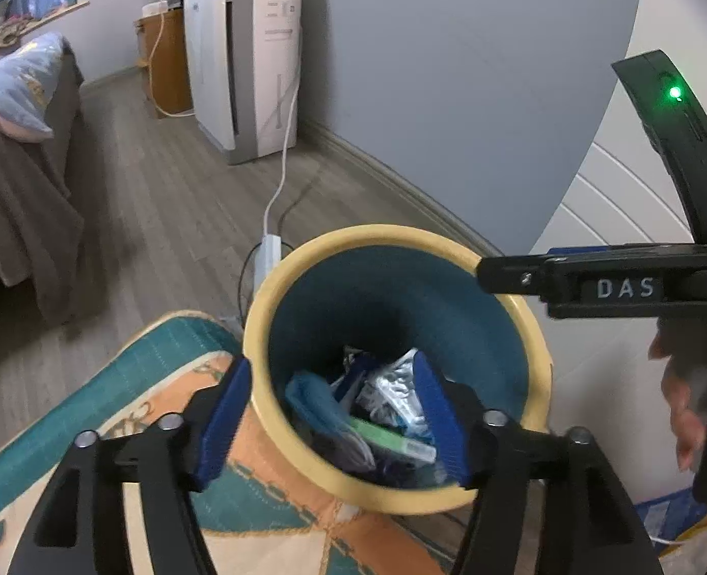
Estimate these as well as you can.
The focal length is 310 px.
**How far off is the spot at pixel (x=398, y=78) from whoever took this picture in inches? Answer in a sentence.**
The spot at pixel (x=398, y=78) appears at a camera distance of 22.4 inches.

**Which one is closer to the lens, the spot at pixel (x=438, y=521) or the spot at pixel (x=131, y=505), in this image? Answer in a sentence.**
In the comparison between the spot at pixel (x=438, y=521) and the spot at pixel (x=131, y=505), the closer to the camera is the spot at pixel (x=131, y=505).

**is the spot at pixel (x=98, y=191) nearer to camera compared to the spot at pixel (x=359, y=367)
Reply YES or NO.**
NO.

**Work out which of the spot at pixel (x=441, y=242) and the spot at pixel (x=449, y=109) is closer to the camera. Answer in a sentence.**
Of the spot at pixel (x=441, y=242) and the spot at pixel (x=449, y=109), the camera is closer to the spot at pixel (x=441, y=242).

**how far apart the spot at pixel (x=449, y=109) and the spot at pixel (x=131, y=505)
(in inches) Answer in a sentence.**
The actual distance between the spot at pixel (x=449, y=109) and the spot at pixel (x=131, y=505) is close to 28.5 inches.

